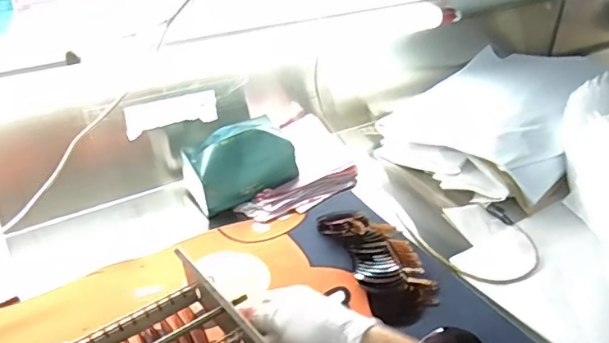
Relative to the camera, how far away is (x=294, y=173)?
0.73m

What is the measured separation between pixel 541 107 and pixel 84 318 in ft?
2.29

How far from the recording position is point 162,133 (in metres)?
0.77

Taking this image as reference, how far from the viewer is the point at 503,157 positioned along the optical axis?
72.1 cm

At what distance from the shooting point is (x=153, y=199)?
0.80 m

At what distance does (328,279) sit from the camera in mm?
609

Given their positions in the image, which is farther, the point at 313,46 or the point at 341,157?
the point at 313,46

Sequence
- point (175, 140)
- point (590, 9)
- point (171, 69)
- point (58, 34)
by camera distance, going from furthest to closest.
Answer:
1. point (590, 9)
2. point (175, 140)
3. point (171, 69)
4. point (58, 34)

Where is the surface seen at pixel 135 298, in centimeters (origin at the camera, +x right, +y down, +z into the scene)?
(-18.9, 14.2, 58.4)

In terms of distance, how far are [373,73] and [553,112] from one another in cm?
31.2

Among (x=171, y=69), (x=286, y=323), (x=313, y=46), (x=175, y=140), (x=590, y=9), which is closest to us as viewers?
(x=286, y=323)

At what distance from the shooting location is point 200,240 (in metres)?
0.66

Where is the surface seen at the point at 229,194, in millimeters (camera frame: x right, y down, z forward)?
(-99, 31, 688)

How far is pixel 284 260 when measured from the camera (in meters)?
0.64

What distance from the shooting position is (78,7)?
0.58 m

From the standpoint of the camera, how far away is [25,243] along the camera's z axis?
0.66 metres

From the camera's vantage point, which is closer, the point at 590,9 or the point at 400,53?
the point at 400,53

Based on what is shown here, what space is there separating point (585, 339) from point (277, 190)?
40.2cm

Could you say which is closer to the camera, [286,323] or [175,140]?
[286,323]

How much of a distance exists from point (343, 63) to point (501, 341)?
0.54 meters

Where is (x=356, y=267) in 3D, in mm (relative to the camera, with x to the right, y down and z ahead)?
(61, 113, 614)

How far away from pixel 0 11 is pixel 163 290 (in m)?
0.34

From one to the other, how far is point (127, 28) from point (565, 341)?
59.6cm
